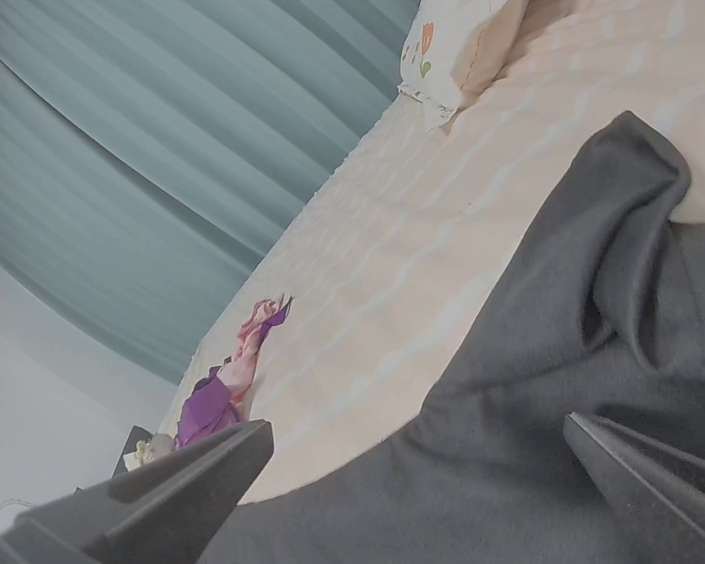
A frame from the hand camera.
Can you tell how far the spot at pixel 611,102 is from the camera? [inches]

5.7 in

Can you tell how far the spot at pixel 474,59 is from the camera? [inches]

12.1 in

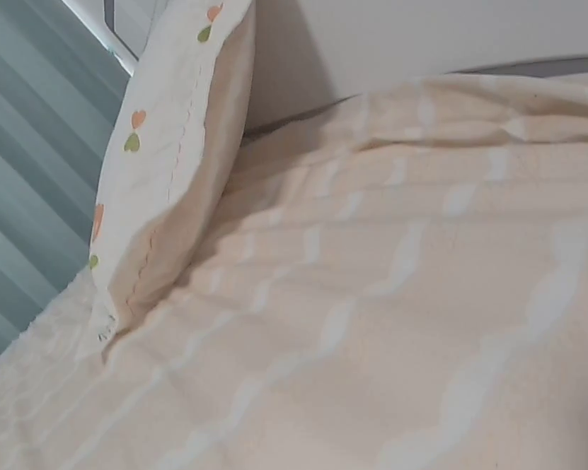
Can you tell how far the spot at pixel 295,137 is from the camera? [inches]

18.1 in

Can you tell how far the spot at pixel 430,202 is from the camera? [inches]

8.7 in

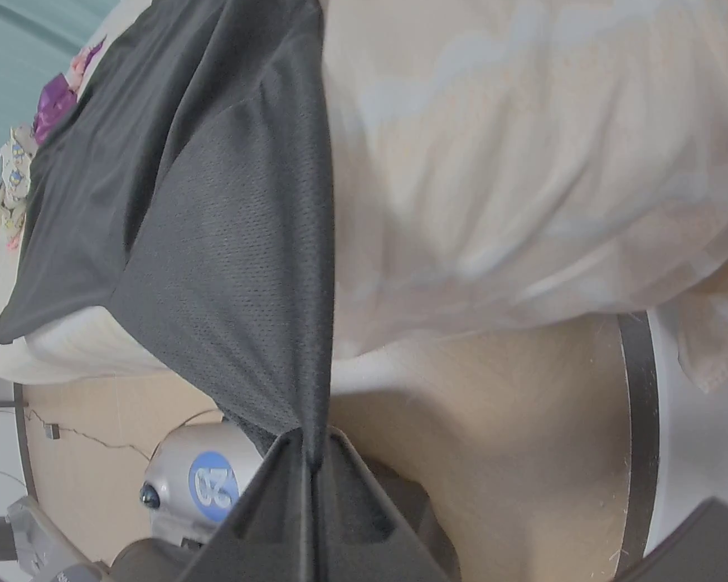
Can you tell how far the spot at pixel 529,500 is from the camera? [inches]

15.1 in

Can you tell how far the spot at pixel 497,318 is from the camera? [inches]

7.5 in

